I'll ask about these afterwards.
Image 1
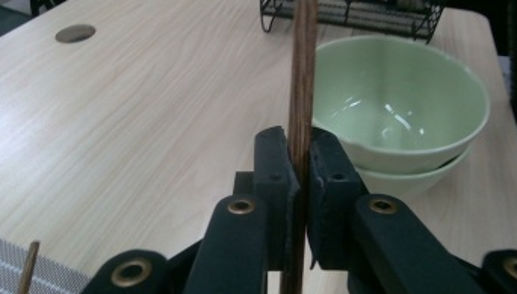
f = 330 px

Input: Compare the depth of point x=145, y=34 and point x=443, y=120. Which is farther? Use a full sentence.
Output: Seen from the camera, of point x=145, y=34 and point x=443, y=120 the further one is point x=145, y=34.
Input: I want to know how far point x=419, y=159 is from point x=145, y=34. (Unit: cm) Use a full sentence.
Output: Measured point to point, point x=419, y=159 and point x=145, y=34 are 37.3 centimeters apart.
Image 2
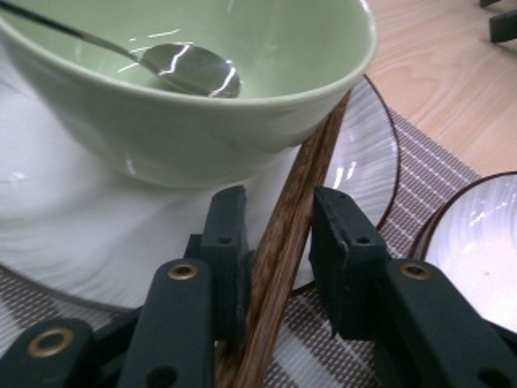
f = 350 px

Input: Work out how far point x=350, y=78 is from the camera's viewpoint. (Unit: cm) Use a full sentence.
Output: Point x=350, y=78 has a depth from the camera of 9.6 centimeters.
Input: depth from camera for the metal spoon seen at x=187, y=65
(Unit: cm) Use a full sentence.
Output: The metal spoon seen at x=187, y=65 is at a depth of 16.3 centimeters.
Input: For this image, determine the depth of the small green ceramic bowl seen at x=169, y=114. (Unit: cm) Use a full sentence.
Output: In this image, the depth of the small green ceramic bowl seen at x=169, y=114 is roughly 8.0 centimeters.
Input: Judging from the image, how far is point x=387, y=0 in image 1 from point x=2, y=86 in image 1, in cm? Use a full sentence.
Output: distance from point x=387, y=0 in image 1 to point x=2, y=86 in image 1 is roughly 48.7 centimeters
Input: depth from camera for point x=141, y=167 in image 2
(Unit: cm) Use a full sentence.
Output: The depth of point x=141, y=167 in image 2 is 10.7 centimeters.
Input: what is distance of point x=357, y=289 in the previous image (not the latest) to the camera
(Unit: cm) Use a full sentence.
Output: The camera sees point x=357, y=289 in the previous image (not the latest) at a depth of 7.4 centimeters.
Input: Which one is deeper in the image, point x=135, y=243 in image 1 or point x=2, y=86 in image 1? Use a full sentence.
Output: Comparing point x=2, y=86 in image 1 with point x=135, y=243 in image 1, the object at greater depth is point x=2, y=86 in image 1.
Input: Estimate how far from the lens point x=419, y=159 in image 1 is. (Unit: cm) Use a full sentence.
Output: Point x=419, y=159 in image 1 sits 17.6 centimeters from the camera.
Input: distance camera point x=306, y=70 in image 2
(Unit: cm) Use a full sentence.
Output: From where the picture was taken, point x=306, y=70 in image 2 is about 15.2 centimeters away.
